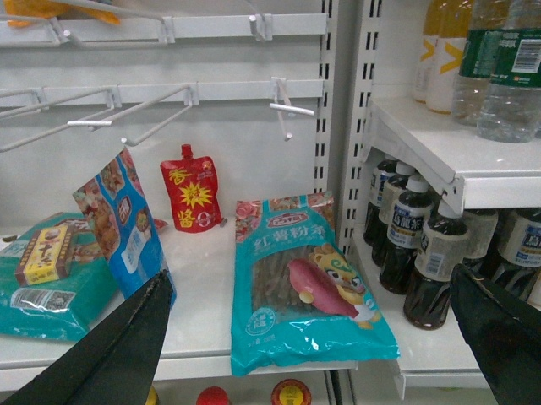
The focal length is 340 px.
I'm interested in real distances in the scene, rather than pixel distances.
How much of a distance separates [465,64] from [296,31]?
25.7 cm

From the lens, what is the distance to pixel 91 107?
1.964 ft

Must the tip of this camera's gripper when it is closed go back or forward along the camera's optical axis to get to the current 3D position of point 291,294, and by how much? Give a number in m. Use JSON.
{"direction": "forward", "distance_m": 0.362}

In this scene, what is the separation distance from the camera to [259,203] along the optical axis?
709 millimetres

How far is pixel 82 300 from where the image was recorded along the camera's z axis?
0.452 metres

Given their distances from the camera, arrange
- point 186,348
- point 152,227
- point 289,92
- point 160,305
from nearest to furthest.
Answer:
point 160,305 → point 186,348 → point 152,227 → point 289,92

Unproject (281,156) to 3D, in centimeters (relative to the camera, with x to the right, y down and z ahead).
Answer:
(0.7, -10.9, 67.7)

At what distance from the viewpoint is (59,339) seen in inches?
17.54

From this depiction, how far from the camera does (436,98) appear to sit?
1.666 feet

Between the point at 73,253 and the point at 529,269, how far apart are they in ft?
2.264

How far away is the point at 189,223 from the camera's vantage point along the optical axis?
0.668 m

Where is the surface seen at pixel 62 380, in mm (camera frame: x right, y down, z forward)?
(-39, 31, 61)

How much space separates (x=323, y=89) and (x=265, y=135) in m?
0.136

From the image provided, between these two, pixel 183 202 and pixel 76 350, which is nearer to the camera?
pixel 76 350

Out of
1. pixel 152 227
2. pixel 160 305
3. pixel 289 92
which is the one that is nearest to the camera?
pixel 160 305

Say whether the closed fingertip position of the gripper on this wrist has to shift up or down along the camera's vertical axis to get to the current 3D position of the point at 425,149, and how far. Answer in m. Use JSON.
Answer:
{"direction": "up", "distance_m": 0.092}

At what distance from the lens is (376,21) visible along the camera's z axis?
0.564 metres

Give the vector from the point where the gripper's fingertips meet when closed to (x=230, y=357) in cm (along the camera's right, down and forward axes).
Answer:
(-6.5, 15.4, 30.6)

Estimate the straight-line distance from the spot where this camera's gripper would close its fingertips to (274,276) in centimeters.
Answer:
41.3

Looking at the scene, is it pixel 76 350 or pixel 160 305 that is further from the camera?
pixel 160 305

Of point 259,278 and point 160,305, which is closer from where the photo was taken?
point 160,305

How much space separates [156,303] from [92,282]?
46.0 cm

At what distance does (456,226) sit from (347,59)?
359 millimetres

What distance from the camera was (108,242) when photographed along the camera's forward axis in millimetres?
381

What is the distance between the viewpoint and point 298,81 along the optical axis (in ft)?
1.904

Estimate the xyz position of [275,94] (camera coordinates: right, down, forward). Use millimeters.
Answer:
(-4, -200, 578)

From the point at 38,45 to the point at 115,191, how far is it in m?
0.312
